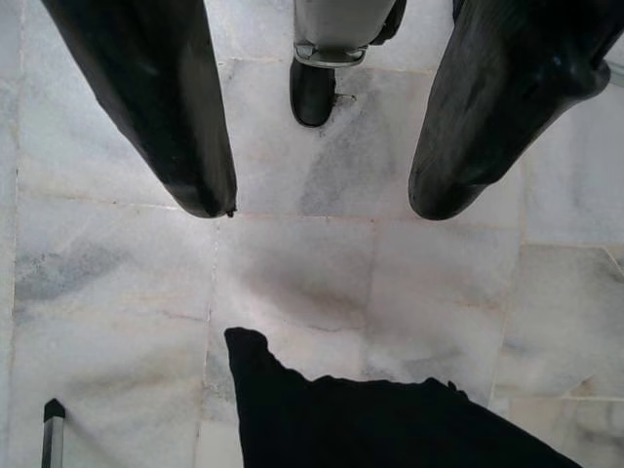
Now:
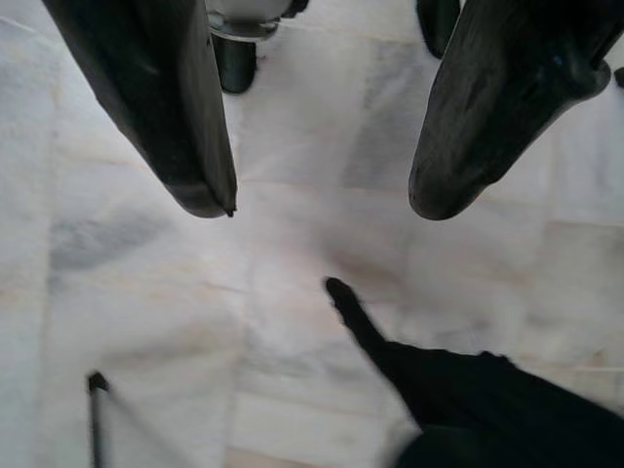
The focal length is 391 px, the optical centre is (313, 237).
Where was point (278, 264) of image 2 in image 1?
[237, 293]
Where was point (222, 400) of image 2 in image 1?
[186, 428]
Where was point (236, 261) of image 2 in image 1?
[195, 291]
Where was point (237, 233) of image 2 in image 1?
[196, 263]
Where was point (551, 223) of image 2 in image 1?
[524, 247]
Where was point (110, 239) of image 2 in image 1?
[72, 270]
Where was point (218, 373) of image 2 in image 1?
[181, 402]
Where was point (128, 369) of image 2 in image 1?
[91, 397]
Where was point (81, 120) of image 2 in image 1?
[40, 157]
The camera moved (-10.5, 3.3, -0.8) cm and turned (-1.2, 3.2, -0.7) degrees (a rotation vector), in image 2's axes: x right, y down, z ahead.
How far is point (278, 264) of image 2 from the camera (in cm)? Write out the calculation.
Match in image 1: (237, 293)
Lens distortion: small
Without the rotation = (237, 293) rotated by (1.2, -3.2, 0.7) degrees = (214, 284)
Shift in x = 214 − 278 = -64 px
Pixels from centre = 214 − 313 = -99 px
Depth = (focal length × move right − pixels from centre × move ahead) / shift = (391 × (-10.5) − (-99) × (-0.8)) / (-64) = (-4105.5 − 79.2) / (-64) = -4184.7 / (-64) = 65.4 cm
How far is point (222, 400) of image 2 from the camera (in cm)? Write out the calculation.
Match in image 1: (186, 428)
Lens distortion: small
Without the rotation = (186, 428) rotated by (1.2, -3.2, 0.7) degrees = (160, 420)
Shift in x = 160 − 222 = -62 px
Pixels from centre = 160 − 313 = -153 px
Depth = (focal length × move right − pixels from centre × move ahead) / shift = (391 × (-10.5) − (-153) × (-0.8)) / (-62) = (-4105.5 − 122.4) / (-62) = -4227.9 / (-62) = 68.2 cm
